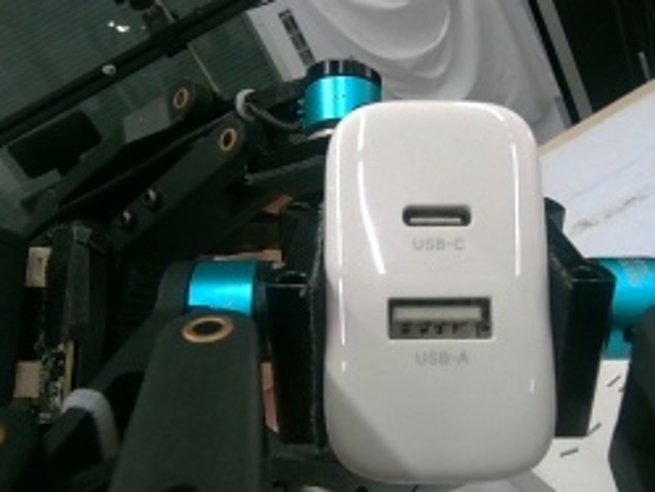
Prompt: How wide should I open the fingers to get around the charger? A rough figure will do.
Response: 3 cm.

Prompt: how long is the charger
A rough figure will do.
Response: 6 cm.

